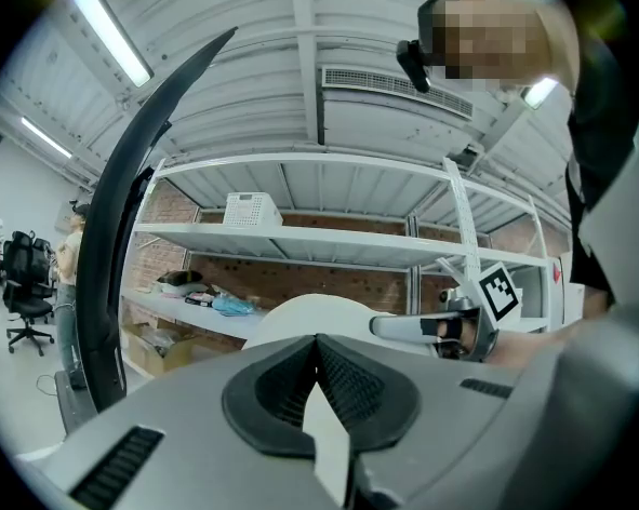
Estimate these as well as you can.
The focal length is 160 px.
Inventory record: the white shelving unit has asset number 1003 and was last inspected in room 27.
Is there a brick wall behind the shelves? Yes, there is.
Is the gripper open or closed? The gripper is closed, with its fingertips touching.
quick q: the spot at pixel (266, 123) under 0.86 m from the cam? nope
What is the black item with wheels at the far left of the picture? It is an office chair.
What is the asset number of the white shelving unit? 1003
